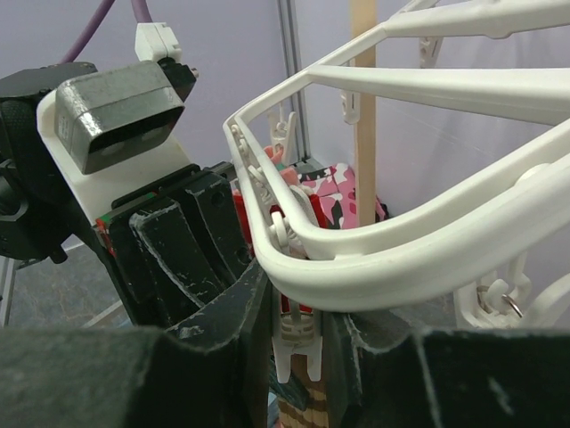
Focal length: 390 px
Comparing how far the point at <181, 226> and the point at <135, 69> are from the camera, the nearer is the point at <135, 69>.
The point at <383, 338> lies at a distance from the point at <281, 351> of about 0.070 m.
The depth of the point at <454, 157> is 0.568 m.
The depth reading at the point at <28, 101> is 0.203 m.
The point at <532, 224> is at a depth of 0.080 m.
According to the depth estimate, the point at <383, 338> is 0.070 m from the camera.
